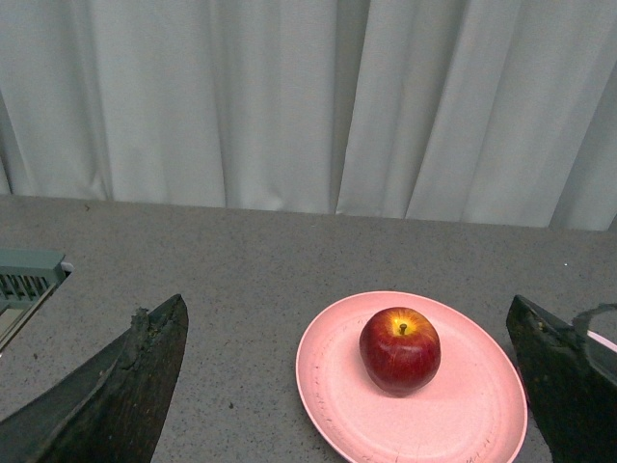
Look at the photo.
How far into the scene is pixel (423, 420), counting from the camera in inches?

Approximately 14.5 in.

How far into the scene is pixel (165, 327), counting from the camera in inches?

Approximately 3.3 in.

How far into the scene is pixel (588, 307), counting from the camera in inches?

Approximately 21.0 in.

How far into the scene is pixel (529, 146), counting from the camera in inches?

Approximately 24.6 in.

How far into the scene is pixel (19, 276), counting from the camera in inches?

Approximately 21.5 in.

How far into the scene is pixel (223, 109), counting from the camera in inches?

Approximately 24.1 in.

